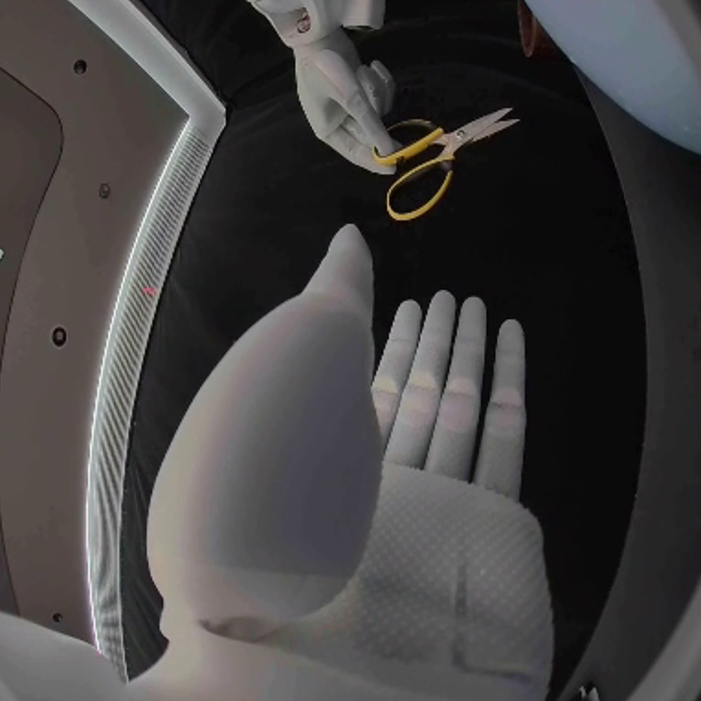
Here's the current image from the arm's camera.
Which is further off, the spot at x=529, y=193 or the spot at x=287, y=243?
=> spot at x=287, y=243
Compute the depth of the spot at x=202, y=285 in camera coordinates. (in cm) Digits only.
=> 95
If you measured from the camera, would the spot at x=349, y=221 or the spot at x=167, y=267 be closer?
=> spot at x=349, y=221
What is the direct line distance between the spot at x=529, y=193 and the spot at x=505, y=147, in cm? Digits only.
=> 14
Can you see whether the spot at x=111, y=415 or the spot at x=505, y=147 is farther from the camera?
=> spot at x=111, y=415
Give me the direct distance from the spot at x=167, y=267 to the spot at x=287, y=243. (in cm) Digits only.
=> 90
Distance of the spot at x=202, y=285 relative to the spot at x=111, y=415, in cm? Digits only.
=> 81
